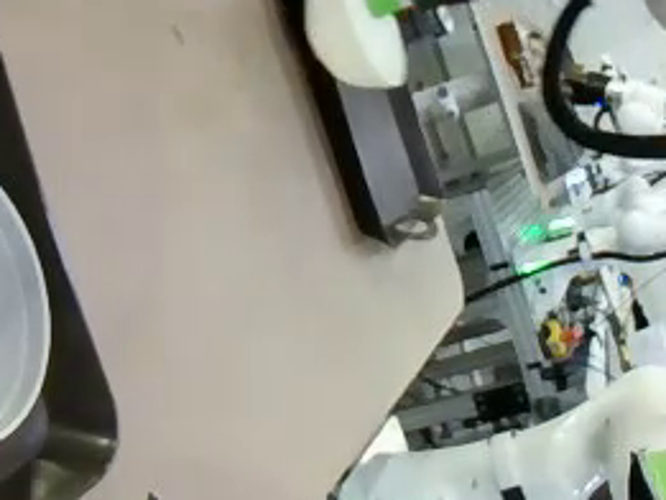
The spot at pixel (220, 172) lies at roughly 0.657 metres from the camera.
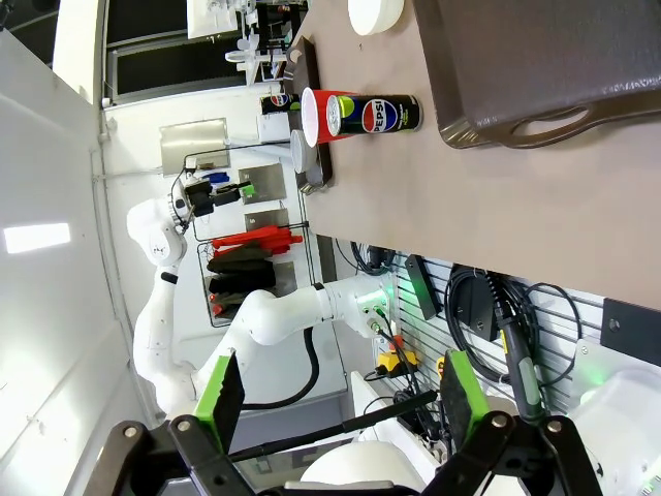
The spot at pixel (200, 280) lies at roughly 4.291 metres from the camera.
